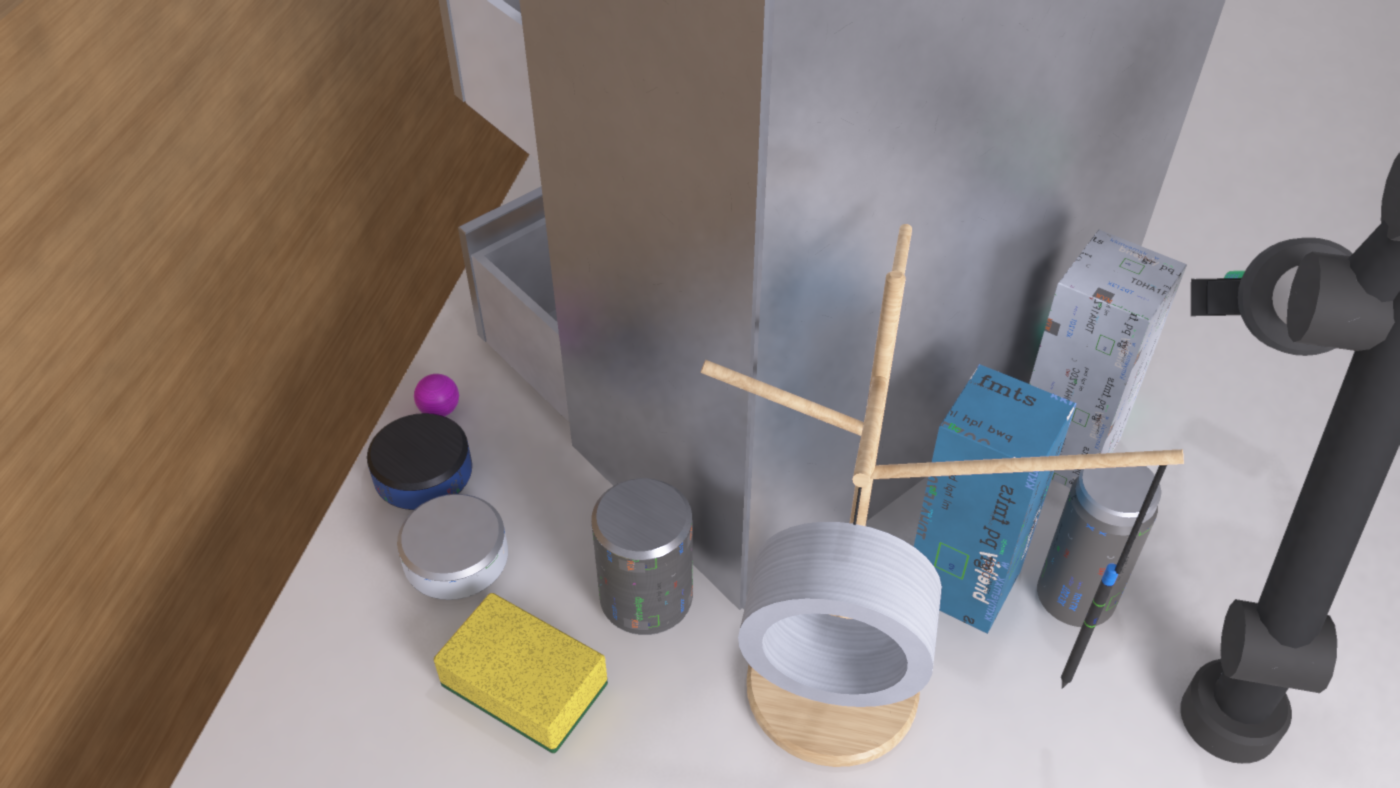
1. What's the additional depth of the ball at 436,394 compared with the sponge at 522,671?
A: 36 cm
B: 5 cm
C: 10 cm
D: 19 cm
D
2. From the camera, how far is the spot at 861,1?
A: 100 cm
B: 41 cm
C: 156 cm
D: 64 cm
D
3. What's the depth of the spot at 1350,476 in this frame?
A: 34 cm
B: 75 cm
B
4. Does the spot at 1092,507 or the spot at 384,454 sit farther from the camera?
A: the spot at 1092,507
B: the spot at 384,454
B
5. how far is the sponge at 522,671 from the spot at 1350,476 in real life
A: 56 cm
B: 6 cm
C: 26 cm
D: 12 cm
A
